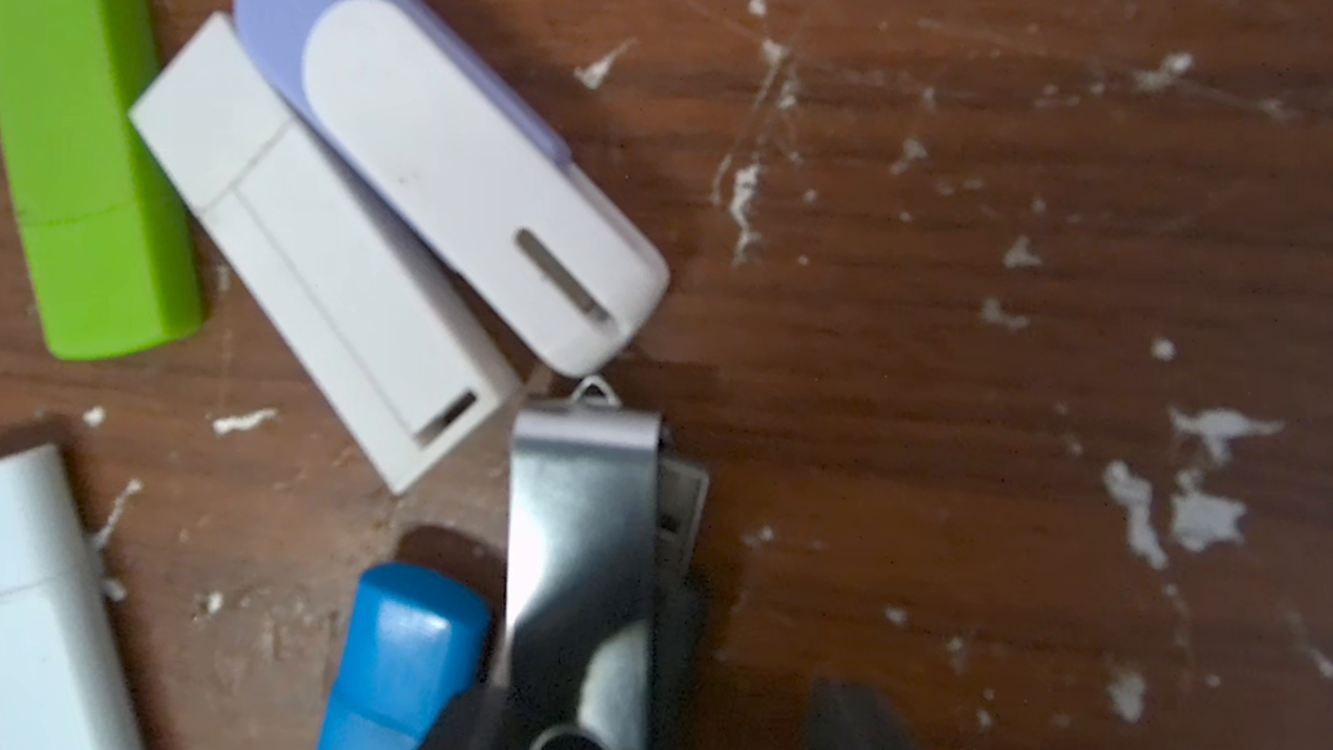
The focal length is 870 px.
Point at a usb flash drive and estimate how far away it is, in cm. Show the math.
Location: (372, 67)
Opposite edges: (384, 201), (502, 81)
Span in pixels = √((502 - 384)² + (201 - 81)²) = 168 px
Real span ≈ 1.9 cm
Distance from the camera = focal length × real span / span in pixels = 870 × 1.9 / 168 = 9.8 cm
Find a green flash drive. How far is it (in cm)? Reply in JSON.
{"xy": [71, 57], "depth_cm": 11.1}
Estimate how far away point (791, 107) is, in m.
0.10
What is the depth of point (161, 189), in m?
0.11
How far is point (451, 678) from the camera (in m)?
0.10
